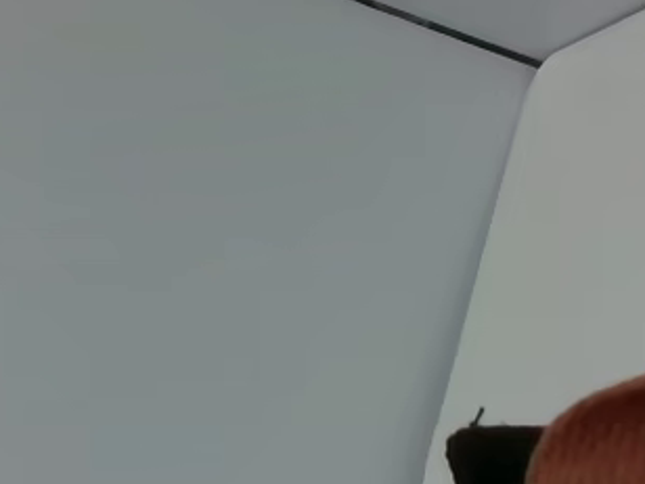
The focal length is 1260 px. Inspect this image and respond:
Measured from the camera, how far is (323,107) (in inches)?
29.49

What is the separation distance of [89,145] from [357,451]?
0.775ft

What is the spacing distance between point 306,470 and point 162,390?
0.320 feet

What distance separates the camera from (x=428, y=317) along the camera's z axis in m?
0.762

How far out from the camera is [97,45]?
711mm

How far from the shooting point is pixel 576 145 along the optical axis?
2.285 ft

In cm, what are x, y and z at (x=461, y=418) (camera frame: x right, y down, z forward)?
(7.8, 10.0, 72.3)

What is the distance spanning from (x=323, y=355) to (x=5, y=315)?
0.607ft

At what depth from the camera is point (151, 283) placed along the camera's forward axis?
0.715 meters

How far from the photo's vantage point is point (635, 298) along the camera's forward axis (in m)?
0.590

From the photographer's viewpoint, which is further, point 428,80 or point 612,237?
point 428,80

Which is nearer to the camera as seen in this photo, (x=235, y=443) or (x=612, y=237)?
(x=612, y=237)

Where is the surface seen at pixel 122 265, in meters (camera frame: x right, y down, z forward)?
(-0.113, 0.013, 0.710)

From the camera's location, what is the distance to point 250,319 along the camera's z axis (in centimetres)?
73.0

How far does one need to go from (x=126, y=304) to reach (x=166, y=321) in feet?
0.081

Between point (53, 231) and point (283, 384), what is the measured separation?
15.9 cm

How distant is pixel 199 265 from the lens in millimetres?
723

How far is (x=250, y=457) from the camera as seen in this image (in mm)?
726

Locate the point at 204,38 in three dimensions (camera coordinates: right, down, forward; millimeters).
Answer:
(-68, -117, 729)

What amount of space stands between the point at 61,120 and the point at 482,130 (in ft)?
0.833

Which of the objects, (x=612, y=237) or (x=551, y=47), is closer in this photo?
(x=612, y=237)
